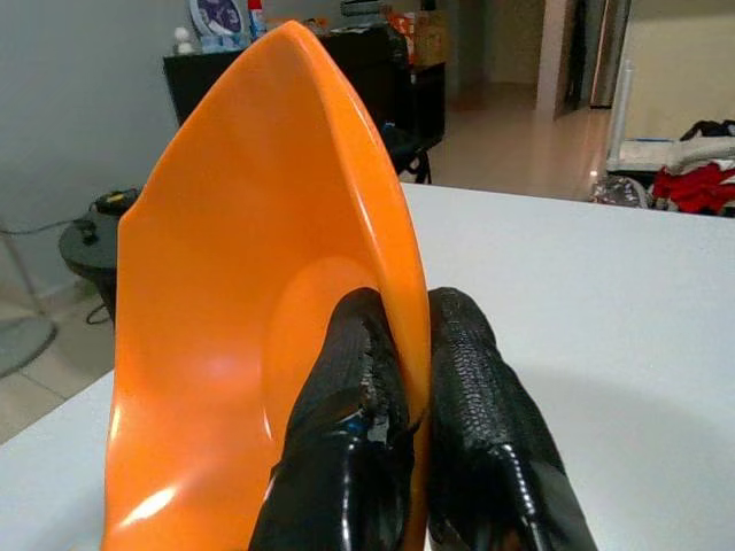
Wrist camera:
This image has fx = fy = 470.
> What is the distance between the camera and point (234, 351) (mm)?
198 mm.
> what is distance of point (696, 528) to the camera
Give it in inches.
7.9 in.
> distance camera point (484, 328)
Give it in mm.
73 mm.
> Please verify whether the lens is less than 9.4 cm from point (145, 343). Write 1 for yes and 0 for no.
0
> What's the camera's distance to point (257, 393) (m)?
0.193 m.
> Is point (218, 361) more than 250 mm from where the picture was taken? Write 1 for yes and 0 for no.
0
